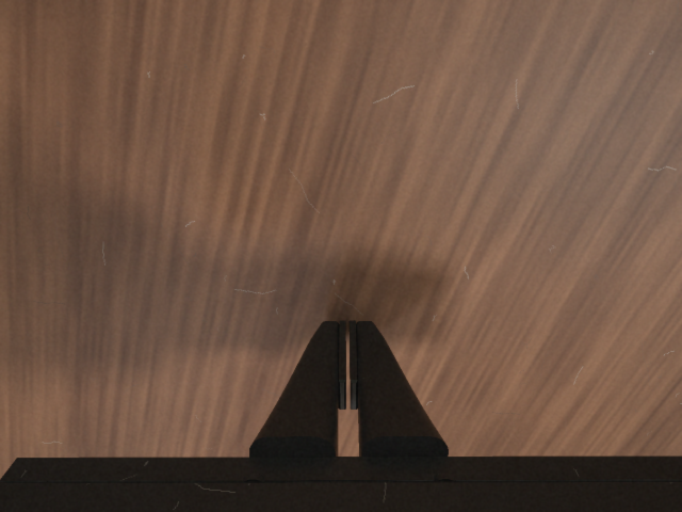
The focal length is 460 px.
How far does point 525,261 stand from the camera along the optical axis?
0.13 meters

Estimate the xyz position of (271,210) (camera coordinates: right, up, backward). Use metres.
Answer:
(-0.019, 0.013, -0.128)

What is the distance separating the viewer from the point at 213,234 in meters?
0.13

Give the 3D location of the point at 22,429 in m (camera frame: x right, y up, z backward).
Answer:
(-0.115, -0.062, -0.167)

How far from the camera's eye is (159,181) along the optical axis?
125mm

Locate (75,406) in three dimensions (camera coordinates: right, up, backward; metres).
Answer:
(-0.093, -0.053, -0.162)

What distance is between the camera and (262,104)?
0.378ft

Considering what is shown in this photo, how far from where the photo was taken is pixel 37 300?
0.467 ft

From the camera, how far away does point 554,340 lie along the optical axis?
14.6cm

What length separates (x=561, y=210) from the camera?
12.6cm

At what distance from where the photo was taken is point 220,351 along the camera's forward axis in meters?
0.15

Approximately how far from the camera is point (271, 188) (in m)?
0.12
